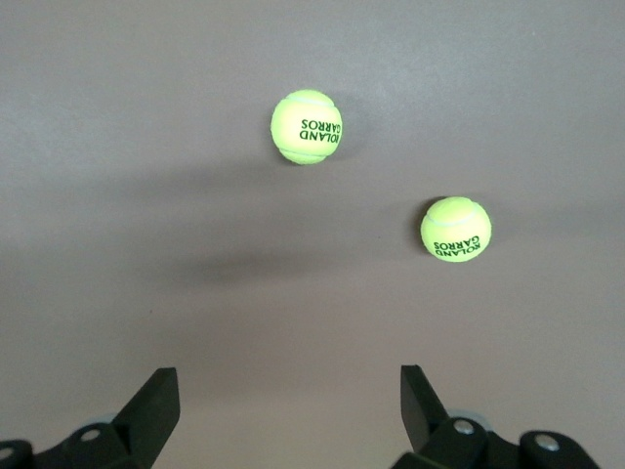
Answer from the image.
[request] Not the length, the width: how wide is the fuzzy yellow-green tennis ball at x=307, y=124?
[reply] roughly 0.064 m
